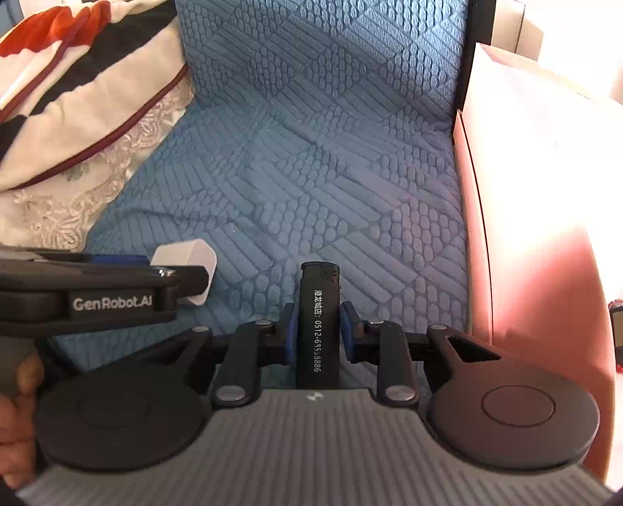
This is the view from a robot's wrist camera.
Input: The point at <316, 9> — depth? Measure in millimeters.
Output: Roughly 235 mm.
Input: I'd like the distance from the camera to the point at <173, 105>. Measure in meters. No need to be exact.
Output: Roughly 0.34 m.
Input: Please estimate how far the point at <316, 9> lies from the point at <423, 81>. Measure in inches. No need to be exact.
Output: Roughly 6 in.
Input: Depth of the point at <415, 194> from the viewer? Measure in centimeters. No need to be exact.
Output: Roughly 25 cm.
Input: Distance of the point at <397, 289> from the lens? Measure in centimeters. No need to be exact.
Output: Roughly 19 cm.
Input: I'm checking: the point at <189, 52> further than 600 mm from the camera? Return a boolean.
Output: False
